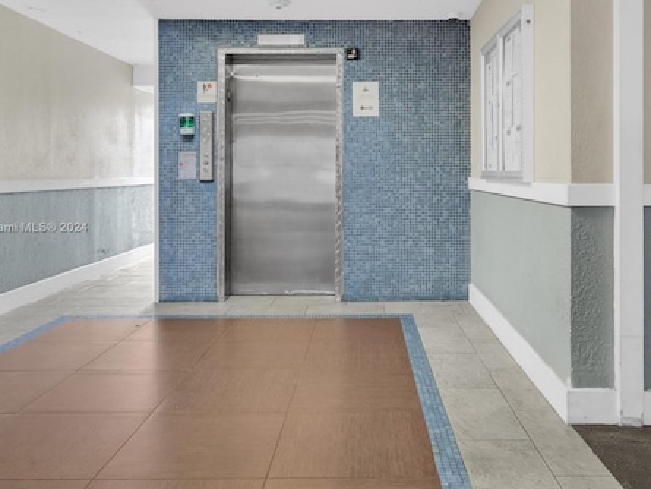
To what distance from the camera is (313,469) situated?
2.64m

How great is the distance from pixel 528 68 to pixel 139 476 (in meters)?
2.82

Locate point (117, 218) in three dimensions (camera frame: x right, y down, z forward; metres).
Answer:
(-2.54, -0.32, 8.65)

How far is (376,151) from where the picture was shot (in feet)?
20.1

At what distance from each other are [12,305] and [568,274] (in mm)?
4737

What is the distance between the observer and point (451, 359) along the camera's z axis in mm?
4192

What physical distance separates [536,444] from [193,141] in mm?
4321

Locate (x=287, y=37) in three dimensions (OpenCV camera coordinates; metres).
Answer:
(-0.33, -1.83, 6.09)

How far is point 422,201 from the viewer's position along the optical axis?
611 centimetres

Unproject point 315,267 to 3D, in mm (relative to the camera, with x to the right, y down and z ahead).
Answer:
(-92, 211, 6478)

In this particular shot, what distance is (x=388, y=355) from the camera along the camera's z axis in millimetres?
4310

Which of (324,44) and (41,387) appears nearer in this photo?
(41,387)

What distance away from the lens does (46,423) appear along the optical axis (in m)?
3.21

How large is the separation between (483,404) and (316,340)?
64.3 inches

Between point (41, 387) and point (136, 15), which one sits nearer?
point (41, 387)

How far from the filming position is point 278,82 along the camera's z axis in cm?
633

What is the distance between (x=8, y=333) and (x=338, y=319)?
2.39 meters

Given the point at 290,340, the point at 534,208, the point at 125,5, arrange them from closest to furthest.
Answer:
1. the point at 534,208
2. the point at 290,340
3. the point at 125,5

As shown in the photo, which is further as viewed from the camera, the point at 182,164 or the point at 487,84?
the point at 182,164

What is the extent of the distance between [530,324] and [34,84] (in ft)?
16.3

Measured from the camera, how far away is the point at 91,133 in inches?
309

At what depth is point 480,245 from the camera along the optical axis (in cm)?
557

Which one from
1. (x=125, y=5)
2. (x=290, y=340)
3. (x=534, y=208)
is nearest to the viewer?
(x=534, y=208)
